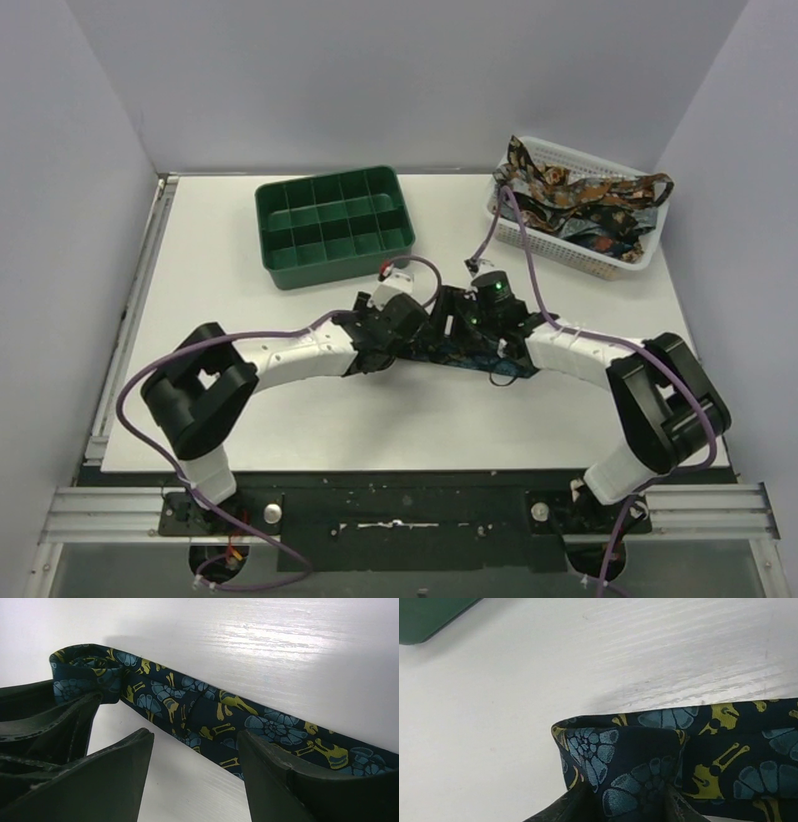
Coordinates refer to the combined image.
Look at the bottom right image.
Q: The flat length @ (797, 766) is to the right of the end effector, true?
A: yep
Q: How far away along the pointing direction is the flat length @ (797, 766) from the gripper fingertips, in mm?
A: about 13 mm
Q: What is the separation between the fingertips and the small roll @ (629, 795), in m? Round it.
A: about 0.03 m
